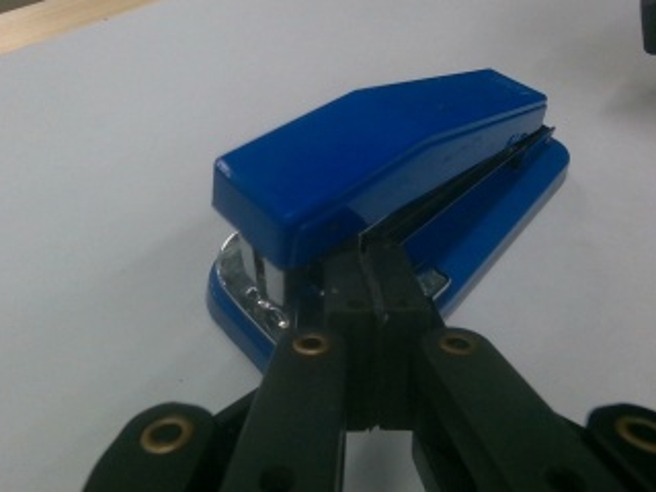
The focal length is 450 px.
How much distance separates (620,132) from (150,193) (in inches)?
7.51

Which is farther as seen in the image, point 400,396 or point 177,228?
point 177,228

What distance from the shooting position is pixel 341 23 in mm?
240

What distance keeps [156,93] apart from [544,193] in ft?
0.54

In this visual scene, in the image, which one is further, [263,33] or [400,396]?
[263,33]

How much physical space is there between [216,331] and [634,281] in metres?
0.13

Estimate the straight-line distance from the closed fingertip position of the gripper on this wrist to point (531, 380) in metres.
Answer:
0.06

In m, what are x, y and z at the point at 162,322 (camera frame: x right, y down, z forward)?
(-0.048, 0.022, 0.127)

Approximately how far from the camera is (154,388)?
115mm

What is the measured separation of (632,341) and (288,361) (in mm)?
113

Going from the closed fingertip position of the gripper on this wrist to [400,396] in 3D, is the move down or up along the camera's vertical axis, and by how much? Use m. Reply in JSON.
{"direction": "down", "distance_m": 0.018}

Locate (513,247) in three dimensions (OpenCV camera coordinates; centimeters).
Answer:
(6.1, 0.0, 14.9)

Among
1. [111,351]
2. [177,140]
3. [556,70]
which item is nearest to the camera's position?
[111,351]

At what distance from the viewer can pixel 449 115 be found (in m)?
0.09

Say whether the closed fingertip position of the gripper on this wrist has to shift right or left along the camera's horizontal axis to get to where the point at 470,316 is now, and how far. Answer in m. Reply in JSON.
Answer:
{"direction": "right", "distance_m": 0.035}

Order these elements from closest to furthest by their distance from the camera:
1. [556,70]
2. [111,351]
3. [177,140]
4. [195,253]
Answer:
[111,351]
[195,253]
[177,140]
[556,70]

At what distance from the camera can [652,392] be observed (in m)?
0.12

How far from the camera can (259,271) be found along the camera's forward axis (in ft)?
0.29

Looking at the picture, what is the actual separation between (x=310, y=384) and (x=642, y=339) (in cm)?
11.6

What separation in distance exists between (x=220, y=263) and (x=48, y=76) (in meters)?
0.15

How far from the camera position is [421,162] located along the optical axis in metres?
0.09

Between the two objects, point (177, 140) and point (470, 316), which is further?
point (177, 140)

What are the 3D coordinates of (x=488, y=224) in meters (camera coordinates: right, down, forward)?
(0.050, -0.007, 0.140)

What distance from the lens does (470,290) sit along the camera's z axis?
138 mm

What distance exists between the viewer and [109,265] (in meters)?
0.14

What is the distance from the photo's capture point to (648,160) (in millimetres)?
178

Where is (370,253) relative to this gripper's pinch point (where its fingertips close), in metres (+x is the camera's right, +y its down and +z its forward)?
(0.002, -0.006, -0.023)
